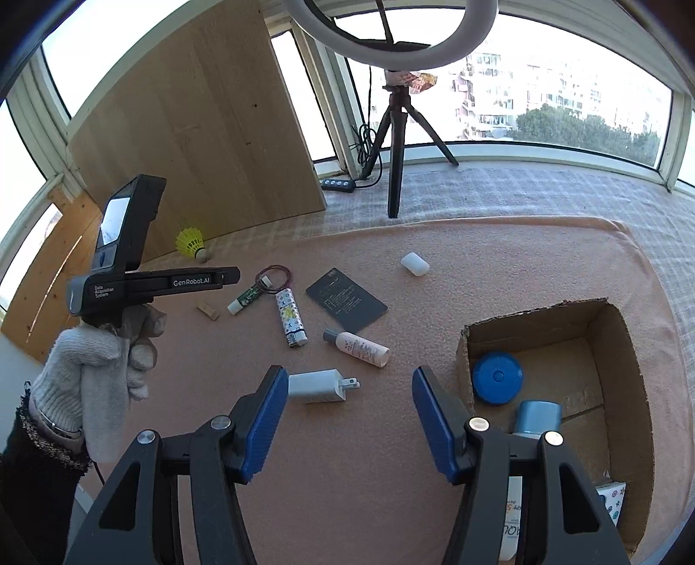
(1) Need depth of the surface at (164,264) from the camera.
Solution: Looking through the camera, the surface at (164,264) is about 50.4 cm away.
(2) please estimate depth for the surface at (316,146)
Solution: The depth of the surface at (316,146) is 47.8 cm.
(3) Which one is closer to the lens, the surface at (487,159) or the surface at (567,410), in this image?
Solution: Measured from the camera, the closer of the surface at (487,159) and the surface at (567,410) is the surface at (567,410).
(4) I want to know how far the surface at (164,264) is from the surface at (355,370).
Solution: The actual distance between the surface at (164,264) and the surface at (355,370) is close to 51.4 cm.
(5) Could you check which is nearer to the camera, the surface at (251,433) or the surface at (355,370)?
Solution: Checking the surface at (251,433) against the surface at (355,370), the one with less depth is the surface at (251,433).
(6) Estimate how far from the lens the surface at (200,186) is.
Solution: The distance between the lens and the surface at (200,186) is 39.9 cm.
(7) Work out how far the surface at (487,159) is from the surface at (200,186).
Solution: The distance separating the surface at (487,159) and the surface at (200,186) is roughly 54.0 cm.
